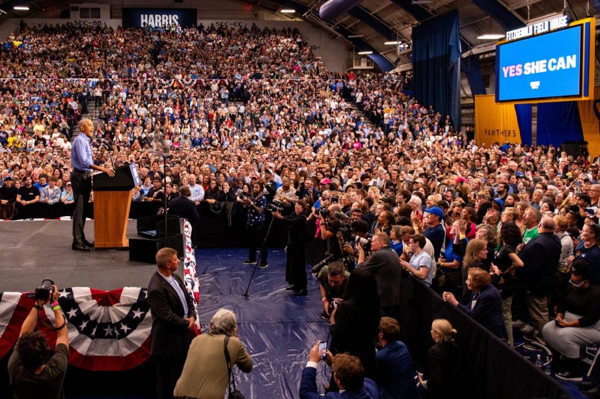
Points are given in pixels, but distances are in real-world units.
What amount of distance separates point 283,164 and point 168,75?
1550 centimetres

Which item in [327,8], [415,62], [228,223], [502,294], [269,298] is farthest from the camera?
[415,62]

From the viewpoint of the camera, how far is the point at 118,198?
7513mm

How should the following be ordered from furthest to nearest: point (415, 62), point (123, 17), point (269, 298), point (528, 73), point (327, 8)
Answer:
point (123, 17) → point (415, 62) → point (327, 8) → point (528, 73) → point (269, 298)

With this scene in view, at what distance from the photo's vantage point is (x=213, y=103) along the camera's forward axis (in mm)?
25493

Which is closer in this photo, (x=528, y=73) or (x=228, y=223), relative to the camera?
(x=228, y=223)

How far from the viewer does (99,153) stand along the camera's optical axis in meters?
18.0

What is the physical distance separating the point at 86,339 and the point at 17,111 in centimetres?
1990

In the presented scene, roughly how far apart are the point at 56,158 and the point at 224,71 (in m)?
13.6

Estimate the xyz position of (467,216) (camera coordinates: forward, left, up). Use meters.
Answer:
(7.12, -1.83, -0.18)

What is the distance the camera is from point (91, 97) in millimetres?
25560

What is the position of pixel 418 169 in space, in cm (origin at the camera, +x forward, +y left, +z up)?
(1342, -246, 62)

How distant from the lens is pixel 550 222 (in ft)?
22.2

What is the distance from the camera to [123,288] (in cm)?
617

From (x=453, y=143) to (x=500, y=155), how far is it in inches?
175

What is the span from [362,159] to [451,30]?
10.2m

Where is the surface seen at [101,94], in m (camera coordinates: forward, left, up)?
(25.35, 7.87, 4.15)

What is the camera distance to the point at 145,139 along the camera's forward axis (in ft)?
71.4

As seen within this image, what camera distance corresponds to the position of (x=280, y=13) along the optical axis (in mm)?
38505

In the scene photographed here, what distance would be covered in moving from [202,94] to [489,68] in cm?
1268

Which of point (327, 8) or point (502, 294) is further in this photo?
point (327, 8)

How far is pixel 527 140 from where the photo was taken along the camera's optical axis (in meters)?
22.6

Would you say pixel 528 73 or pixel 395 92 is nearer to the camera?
pixel 528 73
